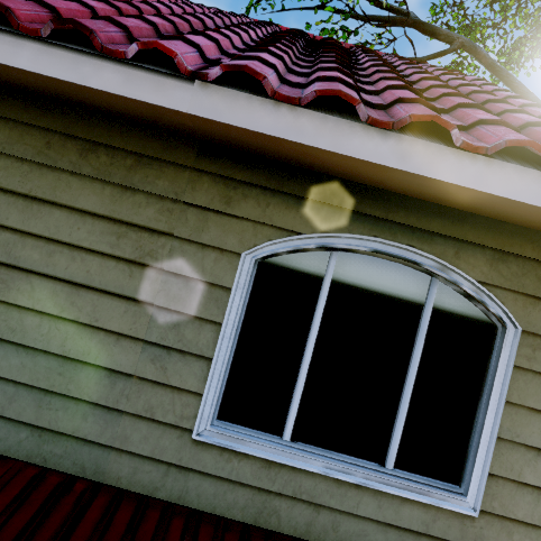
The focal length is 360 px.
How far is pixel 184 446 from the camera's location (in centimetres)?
255

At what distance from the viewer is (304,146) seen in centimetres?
207

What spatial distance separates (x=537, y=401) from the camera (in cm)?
260

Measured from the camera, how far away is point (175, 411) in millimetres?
2540

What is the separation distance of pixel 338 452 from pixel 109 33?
314cm

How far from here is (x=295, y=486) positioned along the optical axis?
8.46ft

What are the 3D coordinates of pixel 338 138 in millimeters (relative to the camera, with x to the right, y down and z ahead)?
(391, -770, 2028)

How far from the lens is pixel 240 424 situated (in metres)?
2.61

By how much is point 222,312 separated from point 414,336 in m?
1.37

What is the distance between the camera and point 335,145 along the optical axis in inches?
79.9

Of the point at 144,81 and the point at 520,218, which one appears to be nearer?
the point at 144,81

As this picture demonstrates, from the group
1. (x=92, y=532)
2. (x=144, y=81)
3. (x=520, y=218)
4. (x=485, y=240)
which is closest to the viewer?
(x=144, y=81)

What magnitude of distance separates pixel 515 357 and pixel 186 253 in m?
2.39

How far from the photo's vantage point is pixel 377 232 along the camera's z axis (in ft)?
8.32

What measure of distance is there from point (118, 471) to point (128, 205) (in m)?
1.83

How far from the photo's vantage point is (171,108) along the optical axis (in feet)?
6.55

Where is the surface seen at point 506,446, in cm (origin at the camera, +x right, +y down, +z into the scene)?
(162, 119, 262)

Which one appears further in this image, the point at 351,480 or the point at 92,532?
the point at 351,480

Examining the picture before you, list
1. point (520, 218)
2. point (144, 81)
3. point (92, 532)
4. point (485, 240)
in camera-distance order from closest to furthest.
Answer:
point (144, 81), point (92, 532), point (520, 218), point (485, 240)

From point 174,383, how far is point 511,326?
2.37 metres

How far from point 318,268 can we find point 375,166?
2.69 ft

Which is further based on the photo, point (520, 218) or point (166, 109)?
point (520, 218)

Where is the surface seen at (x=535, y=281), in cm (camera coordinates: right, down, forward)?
(185, 6, 258)
